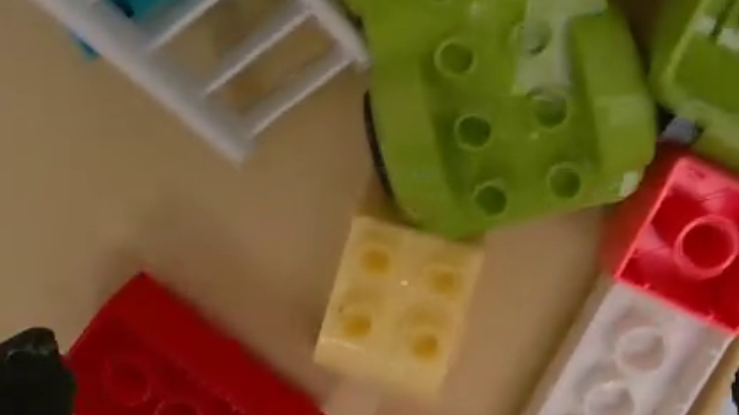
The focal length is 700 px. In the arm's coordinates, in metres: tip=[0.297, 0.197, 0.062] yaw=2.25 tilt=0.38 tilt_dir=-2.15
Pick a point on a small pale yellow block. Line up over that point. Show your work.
Small pale yellow block: pixel (400, 302)
Where the gripper would land: (435, 237)
Offset right in the picture: about -0.008 m
Offset up in the picture: about -0.017 m
Picture right, in the arm's axes = (cos(yaw), sin(yaw)) = (cos(2.25), sin(2.25)) = (-0.628, 0.778)
Picture up, in the arm's axes = (-sin(yaw), cos(yaw)) = (-0.778, -0.628)
Move = offset right * picture right + offset up * picture up = -0.008 * (-0.628, 0.778) + (-0.017) * (-0.778, -0.628) = (0.018, 0.004) m
New position = tip + move = (0.297, 0.197) + (0.018, 0.004) = (0.315, 0.201) m
Length of the move = sqrt(0.018^2 + 0.004^2) = 0.018 m
Lined up already (within 0.02 m)? 0.018 < 0.02, so yes
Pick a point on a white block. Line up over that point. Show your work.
White block: pixel (590, 407)
Where the gripper would land: (435, 237)
Offset right in the picture: about 0.039 m
Offset up in the picture: about -0.046 m
Picture right, in the arm's axes = (cos(yaw), sin(yaw)) = (cos(2.25), sin(2.25)) = (-0.628, 0.778)
Picture up, in the arm's axes = (-sin(yaw), cos(yaw)) = (-0.778, -0.628)
Move = offset right * picture right + offset up * picture up = 0.039 * (-0.628, 0.778) + (-0.046) * (-0.778, -0.628) = (0.011, 0.059) m
New position = tip + move = (0.297, 0.197) + (0.011, 0.059) = (0.308, 0.256) m
Length of the move = sqrt(0.011^2 + 0.059^2) = 0.060 m
Lined up already (within 0.02 m)? 0.060 >= 0.02, so no
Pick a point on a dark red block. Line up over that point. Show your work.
Dark red block: pixel (196, 407)
Where the gripper would land: (435, 237)
Offset right in the picture: about -0.060 m
Offset up in the picture: about -0.044 m
Picture right, in the arm's axes = (cos(yaw), sin(yaw)) = (cos(2.25), sin(2.25)) = (-0.628, 0.778)
Picture up, in the arm's axes = (-sin(yaw), cos(yaw)) = (-0.778, -0.628)
Move = offset right * picture right + offset up * picture up = -0.060 * (-0.628, 0.778) + (-0.044) * (-0.778, -0.628) = (0.072, -0.019) m
New position = tip + move = (0.297, 0.197) + (0.072, -0.019) = (0.369, 0.178) m
Length of the move = sqrt(0.072^2 + (-0.019)^2) = 0.074 m
Lined up already (within 0.02 m)? 0.074 >= 0.02, so no
